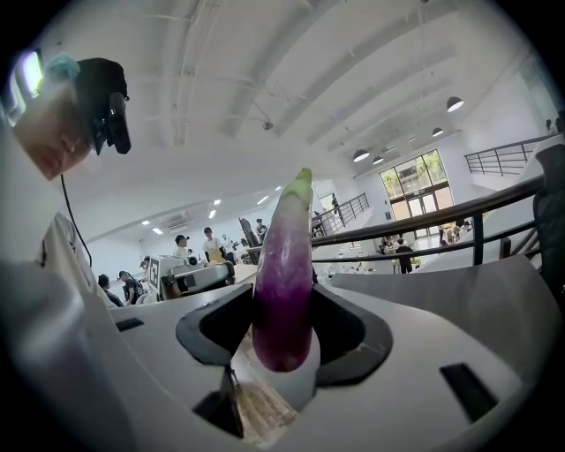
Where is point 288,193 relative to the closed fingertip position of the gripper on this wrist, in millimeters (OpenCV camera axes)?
(12, -76, 0)

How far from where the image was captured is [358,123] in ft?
12.175

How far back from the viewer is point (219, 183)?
100.34 inches

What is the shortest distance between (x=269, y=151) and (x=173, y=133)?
7.717 ft

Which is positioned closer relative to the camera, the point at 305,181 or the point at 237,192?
the point at 305,181

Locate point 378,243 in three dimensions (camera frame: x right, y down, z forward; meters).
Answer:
(5.002, 1.139, 6.059)

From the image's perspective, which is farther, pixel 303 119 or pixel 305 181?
pixel 303 119

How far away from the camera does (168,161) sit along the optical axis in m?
1.963

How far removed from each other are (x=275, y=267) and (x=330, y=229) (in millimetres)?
5479

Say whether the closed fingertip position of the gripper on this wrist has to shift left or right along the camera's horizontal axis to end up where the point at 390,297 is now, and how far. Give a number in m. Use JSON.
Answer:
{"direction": "right", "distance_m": 0.532}

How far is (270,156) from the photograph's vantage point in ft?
11.229

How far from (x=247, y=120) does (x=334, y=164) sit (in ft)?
13.178

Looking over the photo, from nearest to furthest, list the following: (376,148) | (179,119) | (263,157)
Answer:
(179,119) < (263,157) < (376,148)

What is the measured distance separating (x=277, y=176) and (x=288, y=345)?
12.115 ft

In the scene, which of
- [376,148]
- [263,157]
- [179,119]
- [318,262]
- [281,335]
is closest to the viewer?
[281,335]

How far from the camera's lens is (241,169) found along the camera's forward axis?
2.888 metres

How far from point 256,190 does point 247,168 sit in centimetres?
57.0

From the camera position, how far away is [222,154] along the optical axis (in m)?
2.628

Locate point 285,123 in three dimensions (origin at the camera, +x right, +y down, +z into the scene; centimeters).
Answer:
(8.3, -265.4, 312.5)

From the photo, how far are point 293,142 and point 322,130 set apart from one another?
110.6 centimetres

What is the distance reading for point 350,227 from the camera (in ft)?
17.270

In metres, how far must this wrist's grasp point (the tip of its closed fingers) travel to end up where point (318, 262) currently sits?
1.268

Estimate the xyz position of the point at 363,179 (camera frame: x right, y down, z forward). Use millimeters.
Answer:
(4248, -2203, 6235)

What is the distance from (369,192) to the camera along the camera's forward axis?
618.0 cm

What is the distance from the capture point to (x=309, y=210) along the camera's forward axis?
109 mm

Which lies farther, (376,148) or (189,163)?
(376,148)

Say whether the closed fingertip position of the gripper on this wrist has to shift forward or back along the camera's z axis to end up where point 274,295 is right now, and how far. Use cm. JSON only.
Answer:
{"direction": "back", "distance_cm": 2.0}
